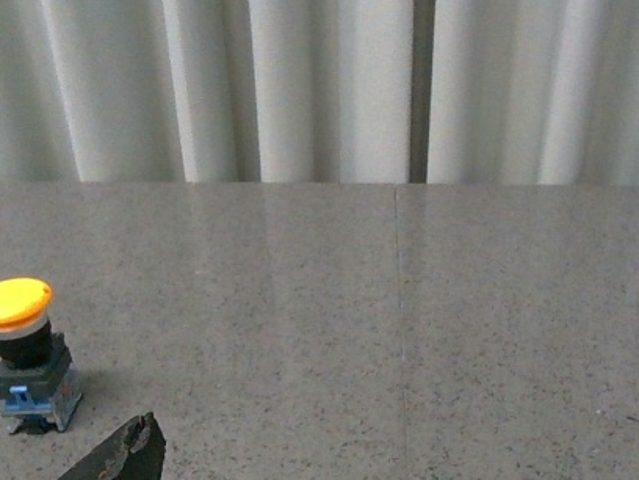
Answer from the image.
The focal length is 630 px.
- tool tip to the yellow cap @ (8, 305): 25.6 cm.
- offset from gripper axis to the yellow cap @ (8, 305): Left: 16.8 cm; down: 8.4 cm.
